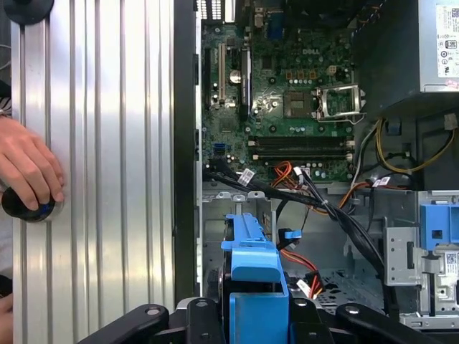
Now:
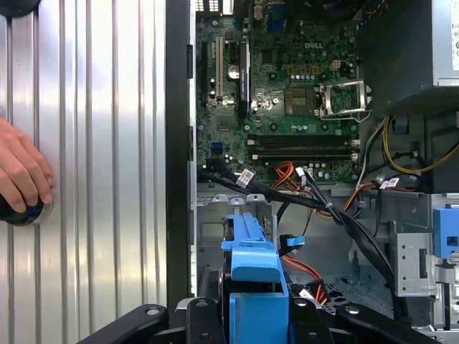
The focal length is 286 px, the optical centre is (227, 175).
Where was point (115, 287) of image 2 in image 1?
[123, 283]
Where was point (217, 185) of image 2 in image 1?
[220, 183]
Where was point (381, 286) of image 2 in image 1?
[374, 278]
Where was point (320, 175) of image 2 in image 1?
[317, 174]
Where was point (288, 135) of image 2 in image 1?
[287, 136]
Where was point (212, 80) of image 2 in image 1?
[215, 84]
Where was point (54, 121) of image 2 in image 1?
[64, 123]
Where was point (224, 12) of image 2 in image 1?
[226, 20]
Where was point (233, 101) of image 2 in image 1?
[234, 104]
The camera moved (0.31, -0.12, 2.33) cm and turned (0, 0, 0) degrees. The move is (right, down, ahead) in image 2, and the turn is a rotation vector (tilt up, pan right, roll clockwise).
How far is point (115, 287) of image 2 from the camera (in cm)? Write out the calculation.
Match in image 1: (123, 283)
Lens distortion: small
With the camera's turn undone = (123, 283) rotated by (0, 0, 0) degrees = (123, 283)
Parallax in x = 123 - 115 = 8 px, too small to triangulate
Depth by eye ~ 42.5 cm
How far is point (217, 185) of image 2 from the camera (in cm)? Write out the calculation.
Match in image 1: (220, 183)
Lens distortion: small
With the camera's turn undone = (220, 183) rotated by (0, 0, 0) degrees = (220, 183)
Parallax in x = 220 - 217 = 3 px, too small to triangulate
Depth by eye ~ 42.1 cm
